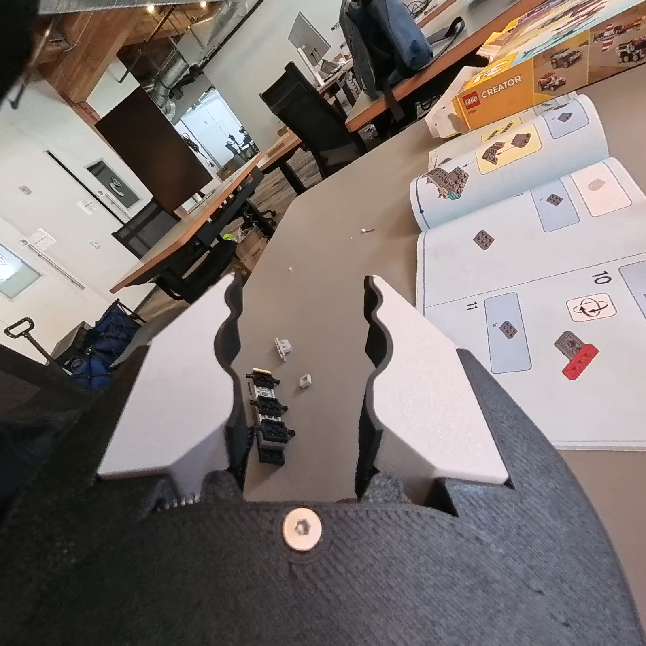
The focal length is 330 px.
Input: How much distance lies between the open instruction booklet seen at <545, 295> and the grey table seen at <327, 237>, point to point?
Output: About 28.3 cm.
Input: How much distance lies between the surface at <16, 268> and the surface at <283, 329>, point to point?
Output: About 509.6 cm.
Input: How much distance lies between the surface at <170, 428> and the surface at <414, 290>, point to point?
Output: About 21.4 cm.
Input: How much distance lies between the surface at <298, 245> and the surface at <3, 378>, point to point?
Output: About 60.9 cm.
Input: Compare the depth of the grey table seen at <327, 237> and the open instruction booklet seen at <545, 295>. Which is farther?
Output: The grey table is further away.
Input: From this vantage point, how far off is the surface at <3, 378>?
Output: Around 57.7 cm.
